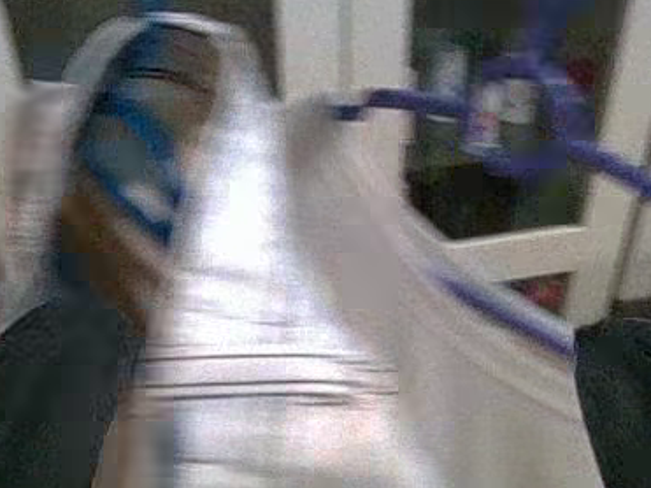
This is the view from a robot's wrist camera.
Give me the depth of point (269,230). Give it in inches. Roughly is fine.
7
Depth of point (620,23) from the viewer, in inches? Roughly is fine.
31
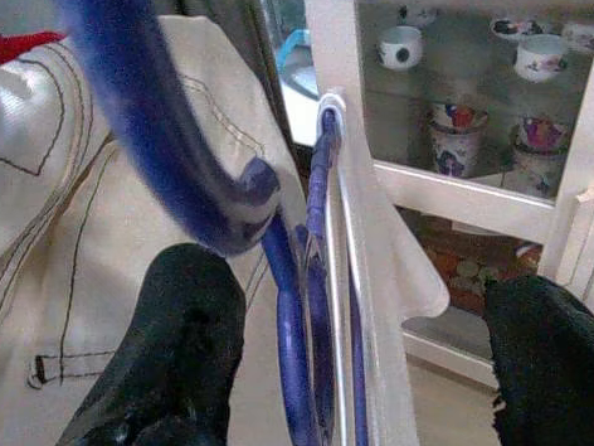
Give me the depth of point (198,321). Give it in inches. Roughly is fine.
3
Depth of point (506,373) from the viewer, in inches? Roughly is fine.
3
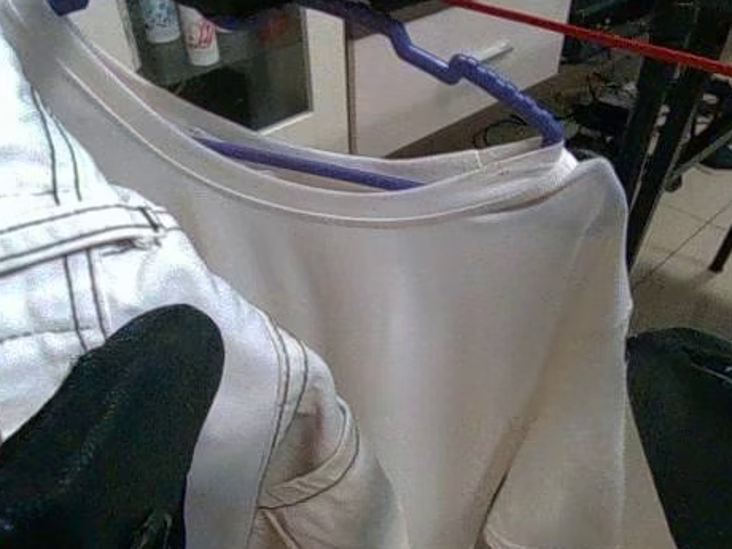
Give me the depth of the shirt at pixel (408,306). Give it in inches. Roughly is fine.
13
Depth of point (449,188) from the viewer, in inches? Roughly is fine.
12
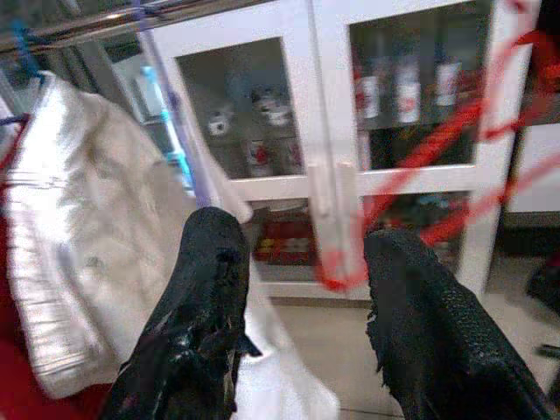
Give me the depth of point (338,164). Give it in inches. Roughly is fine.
32
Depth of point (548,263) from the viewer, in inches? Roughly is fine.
37
